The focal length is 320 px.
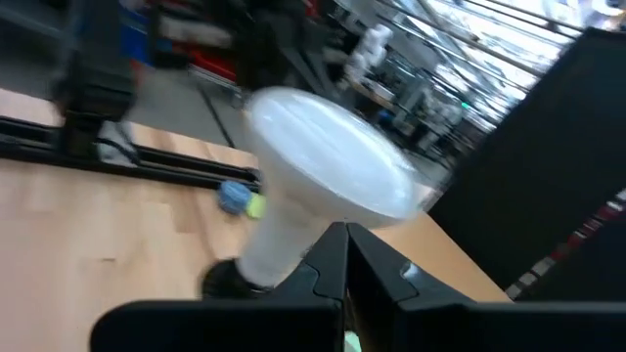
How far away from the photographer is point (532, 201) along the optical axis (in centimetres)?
108.3

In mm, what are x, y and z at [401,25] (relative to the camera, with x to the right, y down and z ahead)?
(1461, -2554, 5299)

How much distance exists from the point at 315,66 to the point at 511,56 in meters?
5.54

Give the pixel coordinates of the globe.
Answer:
[333, 171]

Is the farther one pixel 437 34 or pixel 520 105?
pixel 437 34

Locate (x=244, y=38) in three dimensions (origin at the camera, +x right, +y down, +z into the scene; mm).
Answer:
(-49, -95, 215)

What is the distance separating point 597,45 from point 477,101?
14.027 ft

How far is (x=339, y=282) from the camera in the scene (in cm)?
6.4

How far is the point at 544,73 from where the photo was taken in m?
1.16

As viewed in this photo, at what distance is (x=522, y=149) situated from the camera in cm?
114.3

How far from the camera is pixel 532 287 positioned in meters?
1.02

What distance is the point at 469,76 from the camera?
5021mm

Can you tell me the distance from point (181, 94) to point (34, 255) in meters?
2.83

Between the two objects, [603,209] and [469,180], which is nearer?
[603,209]

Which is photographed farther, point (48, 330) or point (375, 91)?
point (375, 91)

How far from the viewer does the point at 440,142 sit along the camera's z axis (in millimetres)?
5328

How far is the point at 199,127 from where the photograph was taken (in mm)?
2562

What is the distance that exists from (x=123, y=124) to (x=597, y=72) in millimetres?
1397
